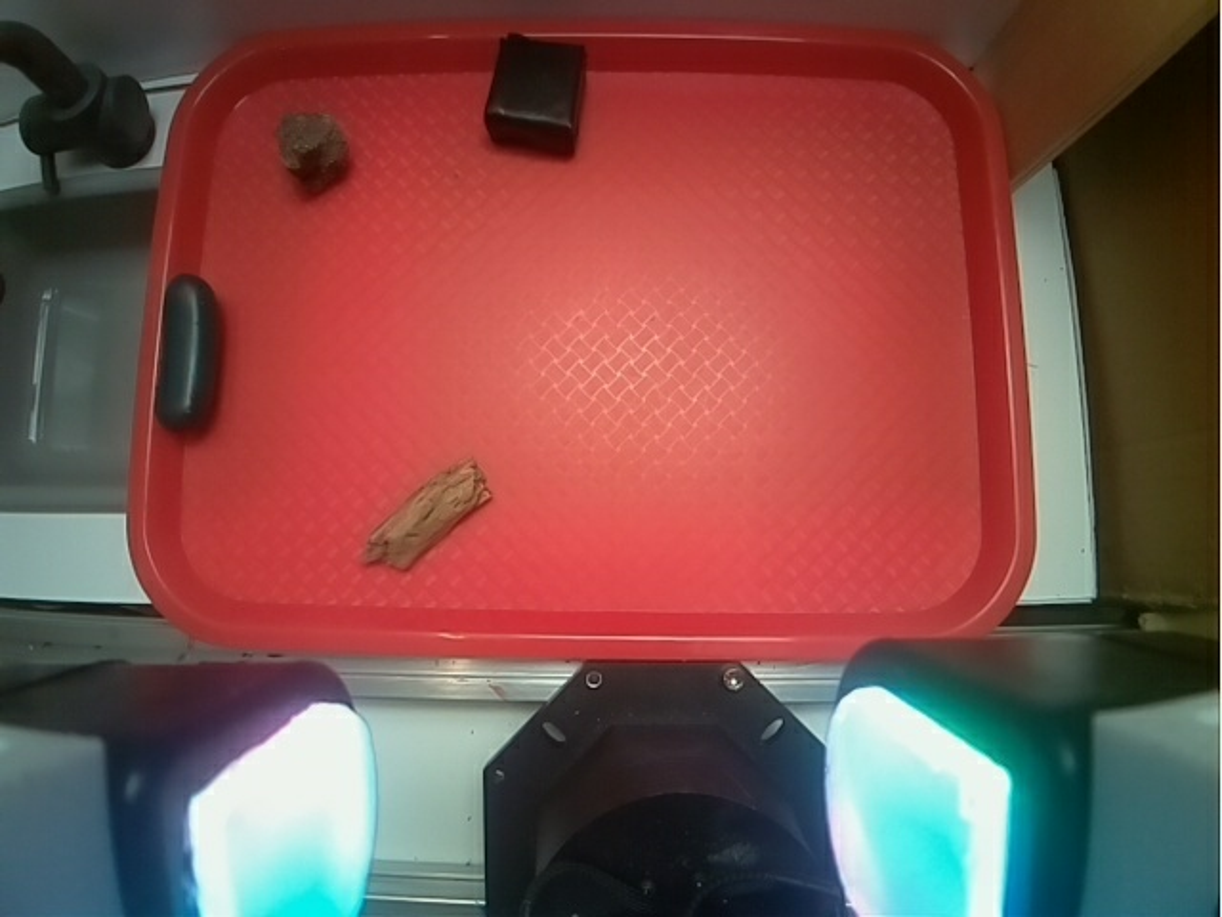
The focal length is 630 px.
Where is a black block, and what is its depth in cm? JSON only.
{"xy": [535, 90], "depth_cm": 27.1}
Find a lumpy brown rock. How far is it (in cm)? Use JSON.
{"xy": [314, 146], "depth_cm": 27.0}
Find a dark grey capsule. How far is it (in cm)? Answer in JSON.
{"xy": [186, 350], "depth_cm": 26.2}
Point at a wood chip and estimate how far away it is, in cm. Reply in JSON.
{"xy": [426, 514], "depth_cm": 26.4}
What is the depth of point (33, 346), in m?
0.29
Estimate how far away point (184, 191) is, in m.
0.28
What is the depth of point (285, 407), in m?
0.27
